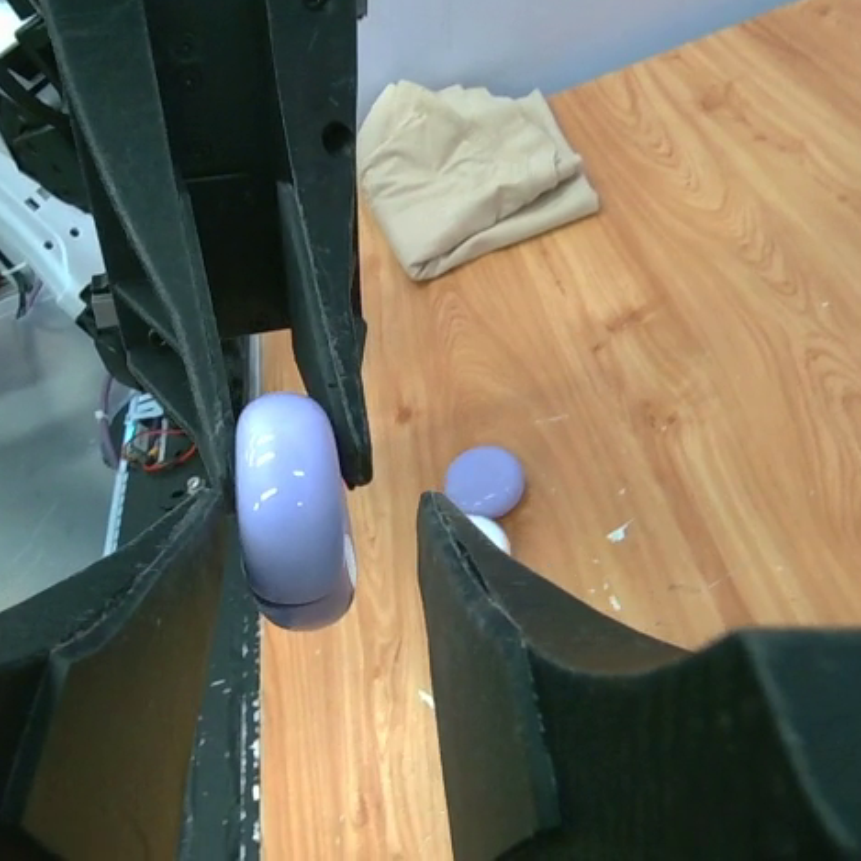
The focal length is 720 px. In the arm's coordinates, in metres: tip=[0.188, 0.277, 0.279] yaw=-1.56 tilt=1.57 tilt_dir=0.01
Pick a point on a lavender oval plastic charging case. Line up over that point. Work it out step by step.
Lavender oval plastic charging case: pixel (292, 511)
Going straight down, the gripper lands at: (319, 509)
Error right in the image ≈ 0.001 m
Error up in the image ≈ -0.009 m
Image right, in the arm's axes = (cos(yaw), sin(yaw)) = (cos(-1.56), sin(-1.56)) = (0.011, -1.000)
Image up, in the arm's axes = (-sin(yaw), cos(yaw)) = (1.000, 0.011)
Move = error right × image right + error up × image up = 0.001 × (0.011, -1.000) + (-0.009) × (1.000, 0.011) = (-0.009, -0.001) m
Goal = tip + move = (0.188, 0.277) + (-0.009, -0.001) = (0.179, 0.276) m
Distance to move = √((-0.009)² + (-0.001)²) = 0.009 m
Lined up before the move (within 0.02 m)? 0.009 < 0.02, so yes
